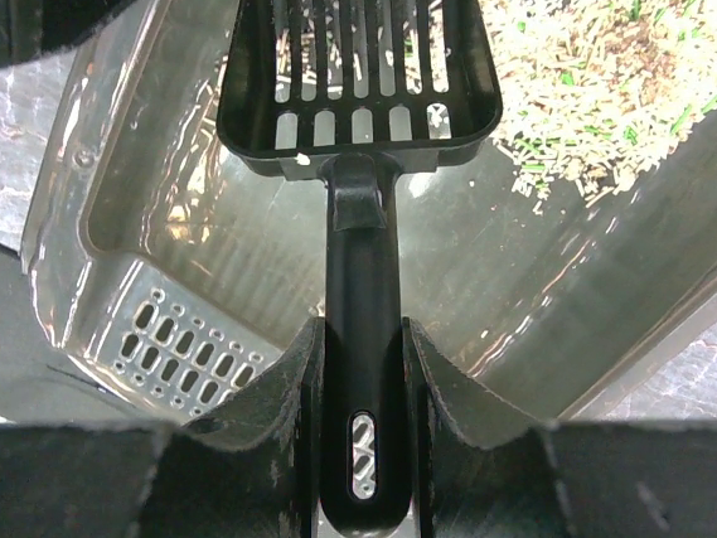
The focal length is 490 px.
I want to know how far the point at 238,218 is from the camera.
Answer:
approx. 26.6 cm
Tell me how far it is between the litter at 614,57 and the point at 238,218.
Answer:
approx. 20.0 cm
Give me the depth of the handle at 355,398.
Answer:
approx. 12.5 cm
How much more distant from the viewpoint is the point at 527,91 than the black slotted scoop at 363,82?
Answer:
approx. 4.1 cm
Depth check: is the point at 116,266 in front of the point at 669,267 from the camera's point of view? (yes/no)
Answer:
yes
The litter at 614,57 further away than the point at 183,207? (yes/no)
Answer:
no
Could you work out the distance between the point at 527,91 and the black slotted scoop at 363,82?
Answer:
approx. 9.0 cm
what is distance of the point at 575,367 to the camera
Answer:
approx. 27.0 cm
